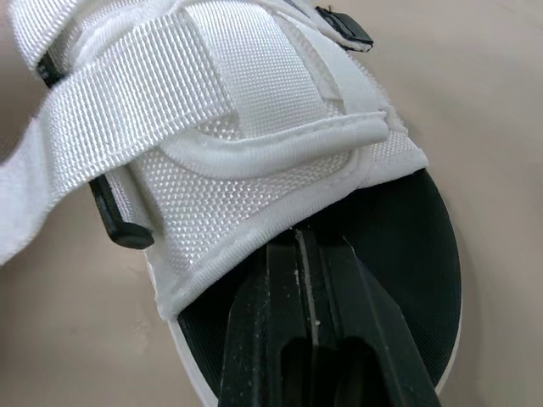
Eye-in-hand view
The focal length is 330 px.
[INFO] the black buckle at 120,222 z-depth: 8 cm
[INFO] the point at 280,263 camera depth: 7 cm
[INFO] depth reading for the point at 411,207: 11 cm
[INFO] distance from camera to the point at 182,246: 8 cm
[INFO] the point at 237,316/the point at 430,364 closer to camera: The point at 237,316
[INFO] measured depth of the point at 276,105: 8 cm
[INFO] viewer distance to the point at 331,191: 8 cm
